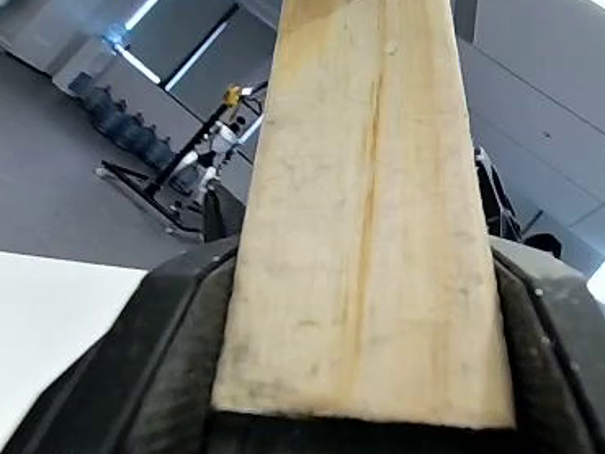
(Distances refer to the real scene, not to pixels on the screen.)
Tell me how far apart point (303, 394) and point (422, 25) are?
0.08 m

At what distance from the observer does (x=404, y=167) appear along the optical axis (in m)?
0.08

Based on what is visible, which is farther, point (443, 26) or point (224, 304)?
point (443, 26)

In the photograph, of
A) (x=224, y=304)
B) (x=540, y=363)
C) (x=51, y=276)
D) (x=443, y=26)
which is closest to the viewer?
(x=540, y=363)

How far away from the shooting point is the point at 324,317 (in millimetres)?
72

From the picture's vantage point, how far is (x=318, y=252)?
7.8cm

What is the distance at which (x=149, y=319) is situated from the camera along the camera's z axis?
0.07 metres

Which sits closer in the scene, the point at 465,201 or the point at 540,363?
the point at 540,363

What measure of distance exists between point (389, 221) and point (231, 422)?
3.7 cm

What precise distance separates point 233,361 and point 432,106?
0.185ft

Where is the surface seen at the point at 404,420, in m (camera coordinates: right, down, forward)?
(0.013, 0.025, 0.063)

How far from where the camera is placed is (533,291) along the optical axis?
0.211ft

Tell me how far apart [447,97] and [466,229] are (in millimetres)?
30

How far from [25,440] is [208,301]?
2.5cm

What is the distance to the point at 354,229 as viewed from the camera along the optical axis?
79 mm

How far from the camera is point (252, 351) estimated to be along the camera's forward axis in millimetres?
71

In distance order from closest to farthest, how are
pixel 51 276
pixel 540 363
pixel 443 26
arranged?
1. pixel 540 363
2. pixel 443 26
3. pixel 51 276

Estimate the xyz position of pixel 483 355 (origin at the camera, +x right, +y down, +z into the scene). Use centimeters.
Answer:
(2.4, 1.7, 6.4)

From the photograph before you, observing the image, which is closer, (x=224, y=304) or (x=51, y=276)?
(x=224, y=304)

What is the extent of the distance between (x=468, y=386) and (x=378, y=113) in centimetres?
5.1

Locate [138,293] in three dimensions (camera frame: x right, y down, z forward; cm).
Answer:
(-2.2, 0.9, 7.3)

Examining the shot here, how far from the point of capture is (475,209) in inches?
3.00

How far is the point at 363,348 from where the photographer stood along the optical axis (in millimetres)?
68
